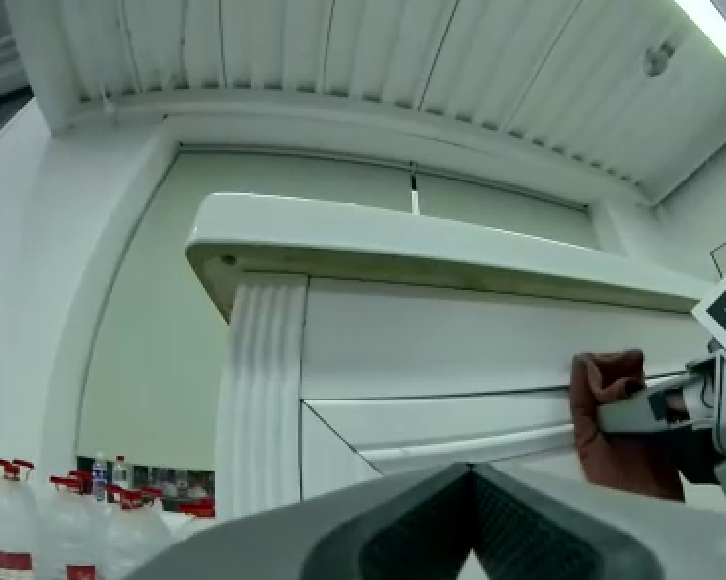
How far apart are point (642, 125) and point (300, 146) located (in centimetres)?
280.7

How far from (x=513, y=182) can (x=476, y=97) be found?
74.9 centimetres

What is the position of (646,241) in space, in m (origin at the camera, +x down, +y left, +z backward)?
(-0.518, -2.481, -1.875)

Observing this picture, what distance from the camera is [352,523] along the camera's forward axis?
0.06 meters

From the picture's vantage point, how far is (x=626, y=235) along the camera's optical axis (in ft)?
6.09

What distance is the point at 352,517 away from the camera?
0.217 feet

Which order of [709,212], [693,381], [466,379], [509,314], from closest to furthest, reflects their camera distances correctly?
[693,381]
[466,379]
[509,314]
[709,212]

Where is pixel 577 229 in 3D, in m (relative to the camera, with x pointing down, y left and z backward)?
(-0.574, -1.797, -2.102)

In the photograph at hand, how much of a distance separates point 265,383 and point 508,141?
2.54 metres

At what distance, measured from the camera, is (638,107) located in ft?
5.06

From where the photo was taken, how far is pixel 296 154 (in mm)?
2139

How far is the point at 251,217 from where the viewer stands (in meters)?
0.22

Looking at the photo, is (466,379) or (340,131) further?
(340,131)

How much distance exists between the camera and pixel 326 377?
0.20 meters

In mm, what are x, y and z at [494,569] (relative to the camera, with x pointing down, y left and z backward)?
(100, -38, -72)

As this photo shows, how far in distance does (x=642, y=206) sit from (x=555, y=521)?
11.948 ft

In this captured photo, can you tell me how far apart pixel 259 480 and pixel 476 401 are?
0.15 m

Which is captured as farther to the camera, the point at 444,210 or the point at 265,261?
the point at 444,210

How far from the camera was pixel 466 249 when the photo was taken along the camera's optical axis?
0.23 meters

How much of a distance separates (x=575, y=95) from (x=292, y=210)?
257.1 centimetres

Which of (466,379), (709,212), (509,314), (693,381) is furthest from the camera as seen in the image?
(709,212)

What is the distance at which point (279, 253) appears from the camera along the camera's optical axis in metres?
0.22
